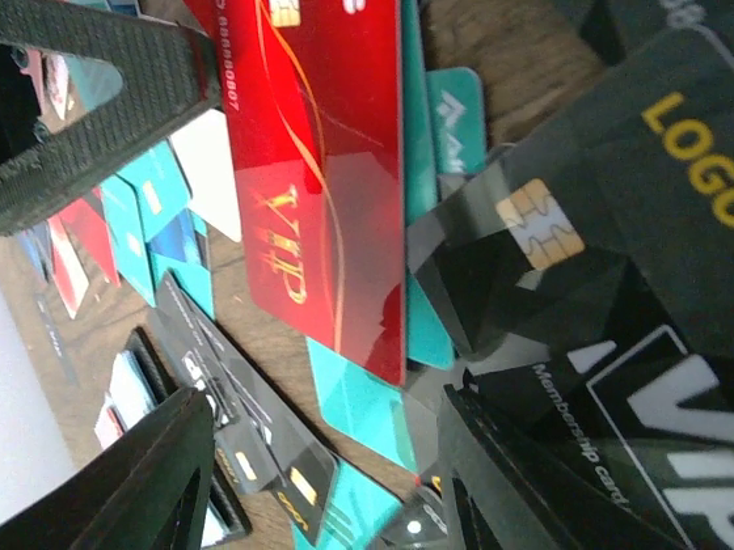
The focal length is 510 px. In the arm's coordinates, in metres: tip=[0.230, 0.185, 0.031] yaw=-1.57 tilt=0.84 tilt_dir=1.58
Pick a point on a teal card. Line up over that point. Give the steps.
Teal card: pixel (456, 94)
Going straight down, the gripper lands at: (389, 378)
Offset right in the image ≈ 0.008 m
Offset up in the image ≈ 0.058 m
Image right, in the arm's axes = (cos(yaw), sin(yaw)) = (cos(-1.57), sin(-1.57)) = (0.001, -1.000)
Image up, in the arm's axes = (-sin(yaw), cos(yaw)) = (1.000, 0.001)
Move = offset right · image right + offset up · image up = 0.008 · (0.001, -1.000) + 0.058 · (1.000, 0.001) = (0.058, -0.008) m
Target = tip + move = (0.230, 0.185) + (0.058, -0.008) = (0.288, 0.177) m
Length of the move = √(0.058² + (-0.008)²) = 0.059 m
Already lined up (within 0.02 m)? 0.059 ≥ 0.02, so no
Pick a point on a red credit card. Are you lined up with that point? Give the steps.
Red credit card: pixel (296, 0)
Going straight down, the gripper lands at: (389, 378)
Offset right in the image ≈ -0.026 m
Offset up in the image ≈ 0.071 m
Image right, in the arm's axes = (cos(yaw), sin(yaw)) = (cos(-1.57), sin(-1.57)) = (0.001, -1.000)
Image up, in the arm's axes = (-sin(yaw), cos(yaw)) = (1.000, 0.001)
Move = offset right · image right + offset up · image up = -0.026 · (0.001, -1.000) + 0.071 · (1.000, 0.001) = (0.071, 0.026) m
Target = tip + move = (0.230, 0.185) + (0.071, 0.026) = (0.301, 0.211) m
Length of the move = √(0.071² + 0.026²) = 0.076 m
Lined up (within 0.02 m)? 0.076 ≥ 0.02, so no
